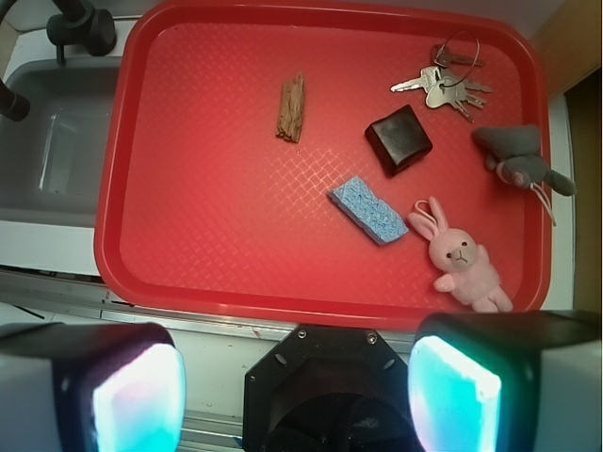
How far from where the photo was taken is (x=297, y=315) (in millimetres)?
267

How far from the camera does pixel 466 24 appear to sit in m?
0.29

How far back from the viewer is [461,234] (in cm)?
25.7

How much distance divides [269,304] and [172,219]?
11.9 centimetres

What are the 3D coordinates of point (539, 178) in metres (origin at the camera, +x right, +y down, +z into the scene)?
(0.204, -0.042, 0.236)

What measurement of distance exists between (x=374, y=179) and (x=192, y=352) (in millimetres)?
231

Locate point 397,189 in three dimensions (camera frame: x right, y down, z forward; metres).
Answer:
(0.103, -0.038, 0.288)

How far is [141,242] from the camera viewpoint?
0.937 ft

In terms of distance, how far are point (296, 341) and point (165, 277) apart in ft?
0.43

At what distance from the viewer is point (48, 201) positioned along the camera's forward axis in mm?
296

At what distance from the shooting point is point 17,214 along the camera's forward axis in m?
0.29

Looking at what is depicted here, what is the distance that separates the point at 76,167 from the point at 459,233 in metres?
0.36

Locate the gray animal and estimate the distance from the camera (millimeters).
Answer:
(518, 158), 245 millimeters

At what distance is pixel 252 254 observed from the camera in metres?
0.28

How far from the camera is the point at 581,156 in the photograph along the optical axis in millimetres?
282
